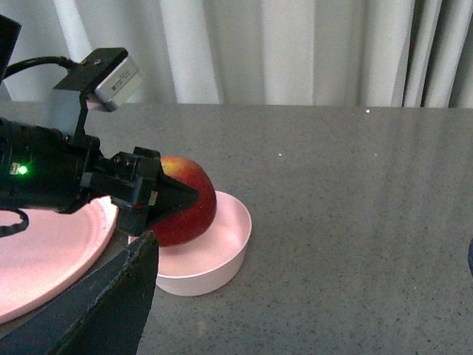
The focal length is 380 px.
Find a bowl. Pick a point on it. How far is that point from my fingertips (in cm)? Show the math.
Where the fingertips would meet: at (312, 242), depth ≈ 10.0 cm
Bowl: at (191, 266), depth ≈ 39.0 cm
Ahead = object depth - fingertip depth = 39.0 - 10.0 = 29.0 cm
Right of the fingertips ≈ -10.3 cm
Down from the fingertips ≈ 9.0 cm
Straight-line distance = √(ahead² + right² + down²) = √(29.0² + (-10.3)² + 9.0²) = 32.1 cm
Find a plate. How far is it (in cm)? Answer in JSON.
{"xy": [27, 266], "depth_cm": 39.1}
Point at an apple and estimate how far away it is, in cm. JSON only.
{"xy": [182, 227], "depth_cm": 35.0}
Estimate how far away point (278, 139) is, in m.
0.621
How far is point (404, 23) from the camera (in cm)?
59.9
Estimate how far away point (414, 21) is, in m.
0.618
